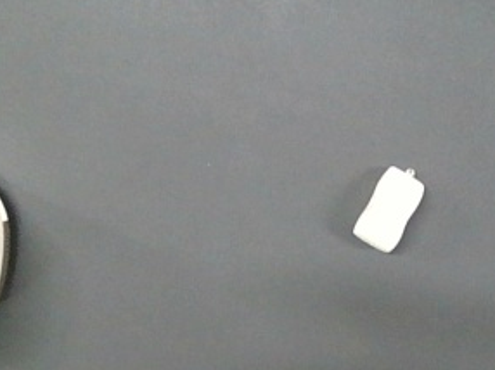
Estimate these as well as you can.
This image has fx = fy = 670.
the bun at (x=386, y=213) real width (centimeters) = 4
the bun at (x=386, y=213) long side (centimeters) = 7
